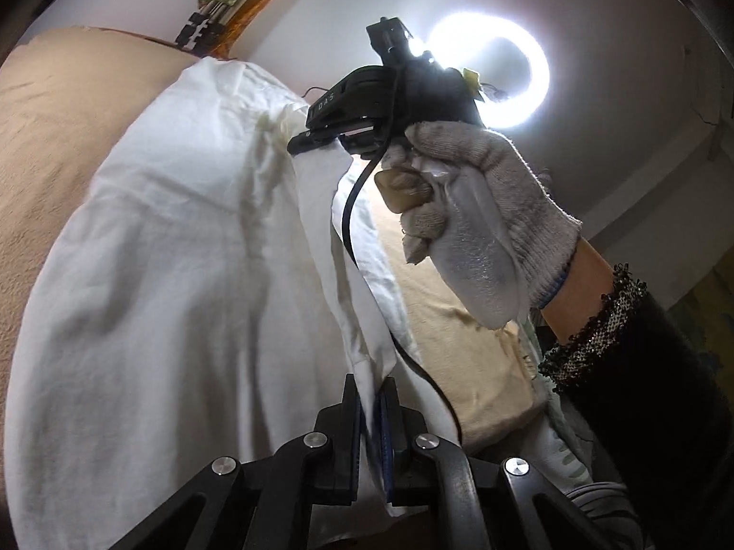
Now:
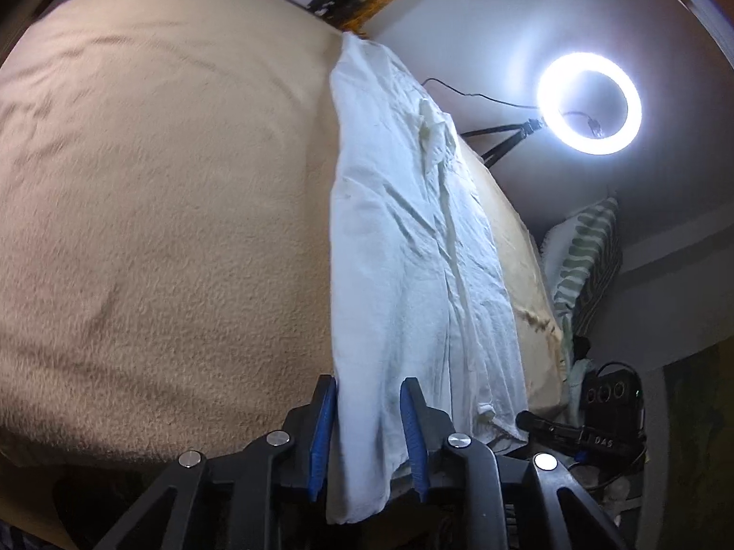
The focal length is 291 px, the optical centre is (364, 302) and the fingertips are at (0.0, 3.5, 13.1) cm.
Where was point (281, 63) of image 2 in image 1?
[103, 96]
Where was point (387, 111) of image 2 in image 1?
[213, 111]
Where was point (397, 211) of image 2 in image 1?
[160, 197]
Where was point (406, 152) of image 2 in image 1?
[222, 142]
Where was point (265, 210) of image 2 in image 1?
[13, 231]
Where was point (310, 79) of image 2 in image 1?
[132, 103]
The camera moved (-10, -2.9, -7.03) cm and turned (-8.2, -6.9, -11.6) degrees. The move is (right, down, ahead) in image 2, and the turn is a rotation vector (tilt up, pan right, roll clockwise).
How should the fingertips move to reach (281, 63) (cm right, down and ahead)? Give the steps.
Match in image 1: (103, 96)
Lens distortion: too large to triangulate
Estimated depth: about 18.5 cm
Right of the camera: about -7.3 cm
Down from the camera: about -21.2 cm
From the fingertips = (right, down, depth) - fingertips = (-7.3, -21.2, 18.5) - (0.0, 3.5, 13.1) = (-7.3, -24.7, 5.4) cm
Between the fingers? no
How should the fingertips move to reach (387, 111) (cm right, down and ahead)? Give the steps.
Match in image 1: (213, 111)
Lens distortion: too large to triangulate
Estimated depth: about 25.1 cm
Right of the camera: about 2.4 cm
Down from the camera: about -19.6 cm
From the fingertips = (right, down, depth) - fingertips = (2.4, -19.6, 25.1) - (0.0, 3.5, 13.1) = (2.4, -23.1, 12.0) cm
Between the fingers? no
